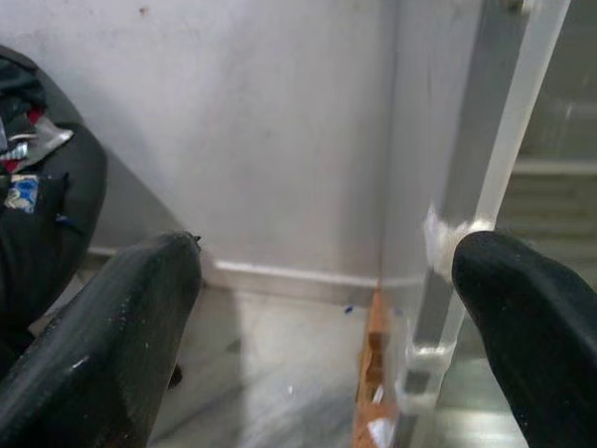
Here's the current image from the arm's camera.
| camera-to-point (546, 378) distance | 6.7 centimetres |
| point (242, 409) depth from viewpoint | 82.2 centimetres |
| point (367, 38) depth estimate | 58.7 centimetres |
